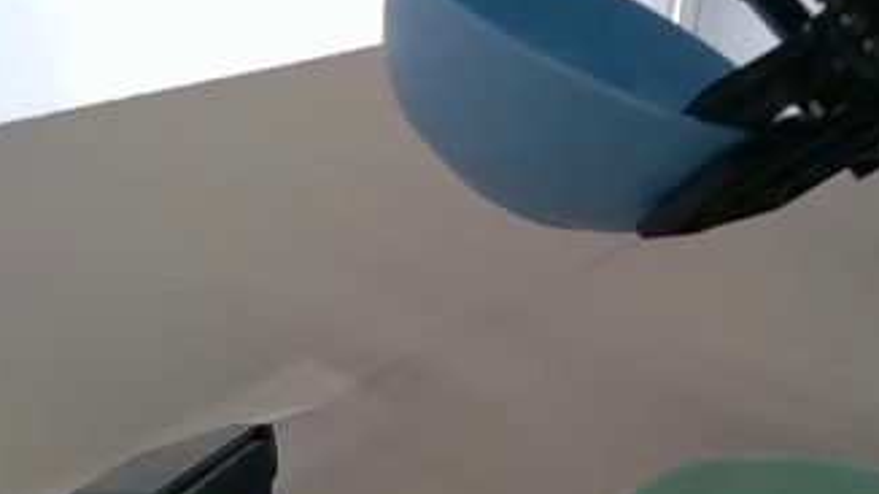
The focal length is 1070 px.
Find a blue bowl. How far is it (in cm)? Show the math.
Pixel: (540, 82)
Opposite edges: (387, 18), (699, 165)
Span in the image = √((699 - 387)² + (165 - 18)²) = 345 px
Physical span ≈ 9.9 cm
Distance from the camera = focal length × physical span / span in the image = 1070 × 9.9 / 345 = 30.7 cm
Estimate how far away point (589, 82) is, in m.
0.278
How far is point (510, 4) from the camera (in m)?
0.365
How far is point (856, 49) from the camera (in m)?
0.280
